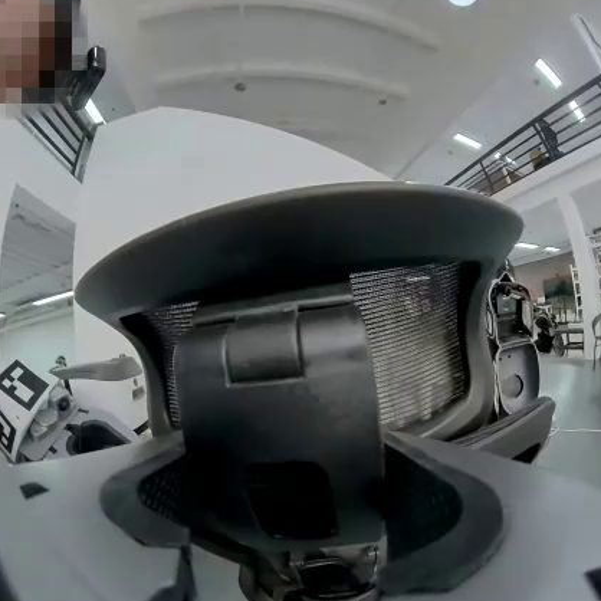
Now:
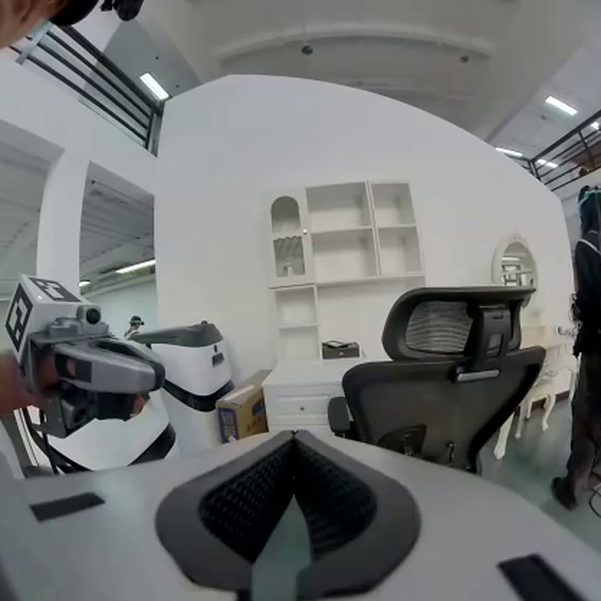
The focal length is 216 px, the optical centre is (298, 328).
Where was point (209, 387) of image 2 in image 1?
[132, 420]
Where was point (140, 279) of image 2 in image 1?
[57, 312]
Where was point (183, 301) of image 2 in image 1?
[102, 334]
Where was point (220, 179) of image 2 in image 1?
[142, 210]
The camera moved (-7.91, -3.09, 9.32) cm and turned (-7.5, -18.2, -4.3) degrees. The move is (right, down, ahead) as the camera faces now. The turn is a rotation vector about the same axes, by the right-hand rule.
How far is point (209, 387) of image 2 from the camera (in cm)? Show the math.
Same point in image 1: (132, 420)
Lens distortion: too large to triangulate
Depth by eye ~ 117.6 cm
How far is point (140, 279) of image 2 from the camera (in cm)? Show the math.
Same point in image 1: (57, 312)
Lens distortion: too large to triangulate
Depth by eye ~ 423.6 cm
